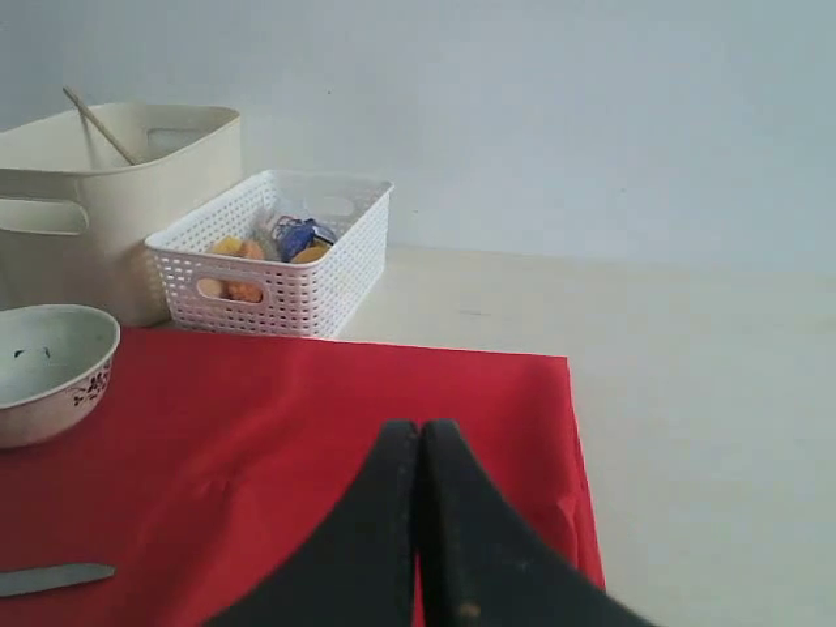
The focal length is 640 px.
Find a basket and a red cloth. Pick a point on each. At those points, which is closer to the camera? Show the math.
Basket: pixel (308, 299), depth ~ 48.2 cm
Red cloth: pixel (222, 443), depth ~ 41.0 cm
Depths: 41.0 < 48.2
Answer: red cloth
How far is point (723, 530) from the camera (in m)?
0.36
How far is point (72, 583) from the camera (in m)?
0.32
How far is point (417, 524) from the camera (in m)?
0.10
